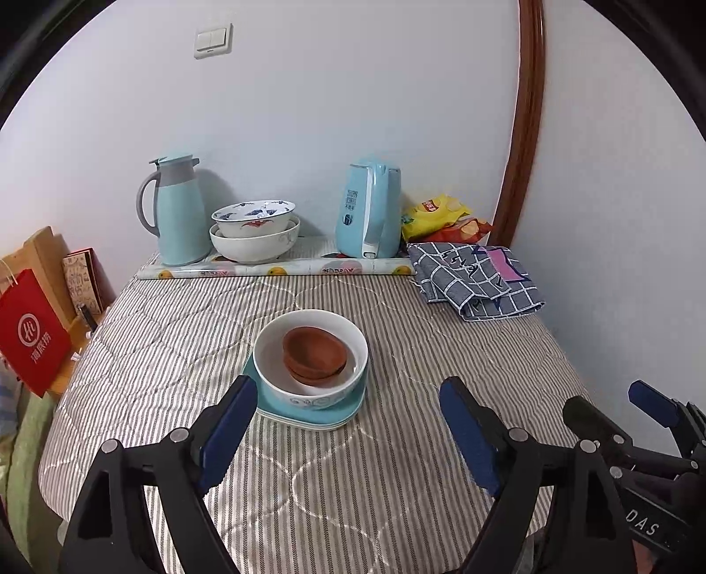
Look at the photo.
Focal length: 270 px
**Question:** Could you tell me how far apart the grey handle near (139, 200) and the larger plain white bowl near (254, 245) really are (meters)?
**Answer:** 0.282 meters.

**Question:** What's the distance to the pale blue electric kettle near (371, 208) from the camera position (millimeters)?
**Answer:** 451 millimeters.

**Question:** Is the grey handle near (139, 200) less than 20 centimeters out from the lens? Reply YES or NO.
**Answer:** NO.

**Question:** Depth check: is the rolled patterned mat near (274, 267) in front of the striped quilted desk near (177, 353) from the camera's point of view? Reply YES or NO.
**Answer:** NO.

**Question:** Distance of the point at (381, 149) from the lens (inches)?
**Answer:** 22.4 inches.

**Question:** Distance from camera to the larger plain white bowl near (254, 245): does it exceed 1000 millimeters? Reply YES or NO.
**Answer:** NO.

